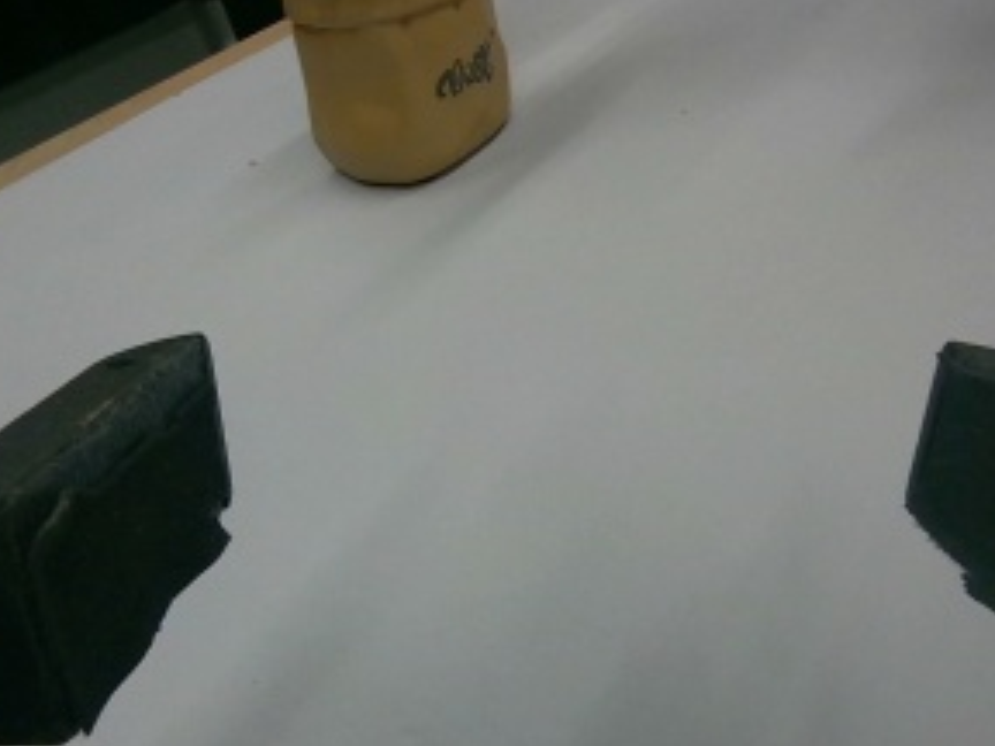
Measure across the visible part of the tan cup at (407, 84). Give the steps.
Real size: about 8.0 cm
Edge pixels: (305, 84), (509, 84)
Size in pixels = 509 - 305 = 204 px
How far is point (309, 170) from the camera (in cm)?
32.2
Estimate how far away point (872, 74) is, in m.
0.299
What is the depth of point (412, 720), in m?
0.143
